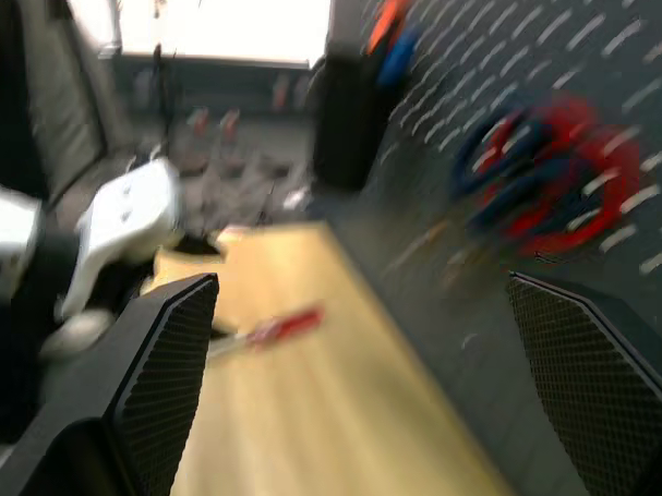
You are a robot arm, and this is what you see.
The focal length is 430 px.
**What's the z-distance of the screwdriver near (x=283, y=329) from the camera? Give it in mm.**
approximately 460mm

**How much is the distance from the point at (x=252, y=427) to the screwdriver near (x=283, y=329)? Give it in mm.**
approximately 119mm

**which one is more distant the point at (x=139, y=342) or the point at (x=267, y=470)**
the point at (x=267, y=470)

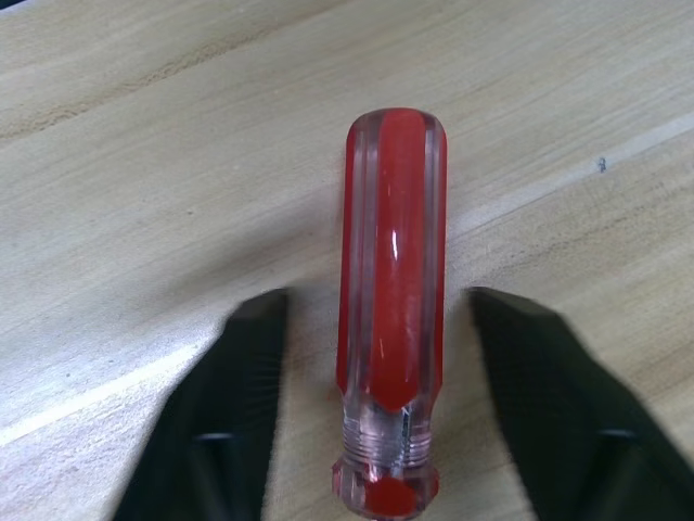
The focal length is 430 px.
**What's the z-distance of the handle near (x=392, y=249) from the camera? Give it in mm.**
approximately 89mm

**How much is the distance from the point at (x=384, y=250) to the point at (x=132, y=404)? Give it in mm.**
approximately 74mm

